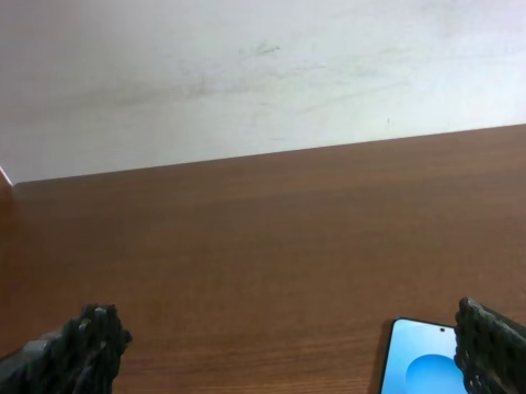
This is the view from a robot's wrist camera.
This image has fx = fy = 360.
Question: How far forward of the tool tip is the phone @ (421,371), along the tool axis? (Unit: cm)
Answer: Approximately 10.2 cm

Question: Looking at this frame, should the TCP go left to align with the phone @ (421,371)? (Y/N)
Answer: N

Question: Should the gripper go up or down in the onboard camera view so it's aimed squarely at the phone @ (421,371)?
Answer: Down

